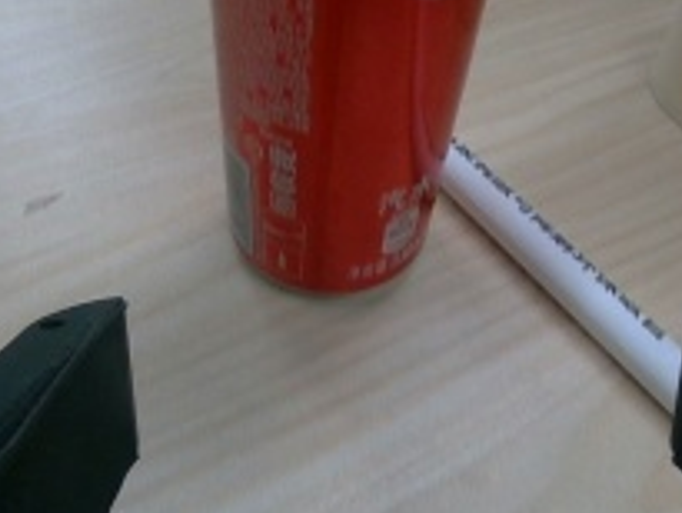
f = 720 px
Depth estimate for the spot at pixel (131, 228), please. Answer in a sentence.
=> The depth is 20.7 centimeters.
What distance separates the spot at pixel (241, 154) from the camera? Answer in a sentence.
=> That's 17.0 centimeters.
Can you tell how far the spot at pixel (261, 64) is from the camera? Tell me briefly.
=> Somewhere near 14.7 centimeters.
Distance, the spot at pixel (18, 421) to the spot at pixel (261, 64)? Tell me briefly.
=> approx 9.6 centimeters
